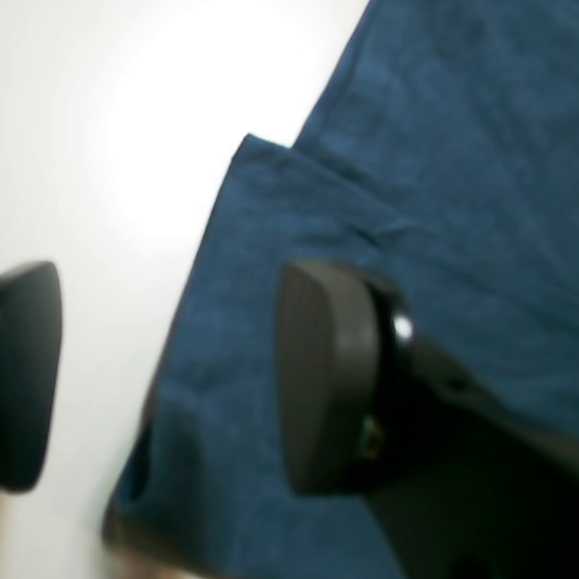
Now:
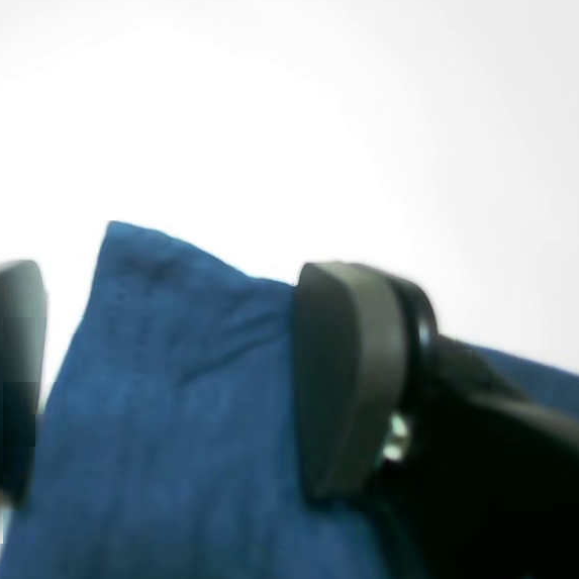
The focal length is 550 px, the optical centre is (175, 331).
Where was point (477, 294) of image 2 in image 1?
out of view
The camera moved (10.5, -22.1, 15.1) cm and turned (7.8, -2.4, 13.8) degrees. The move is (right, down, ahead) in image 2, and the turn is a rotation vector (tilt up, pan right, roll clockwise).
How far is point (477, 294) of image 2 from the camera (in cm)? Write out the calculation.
In image 1: out of view, so can't triangulate
Depth by eye ≈ 12.0 cm
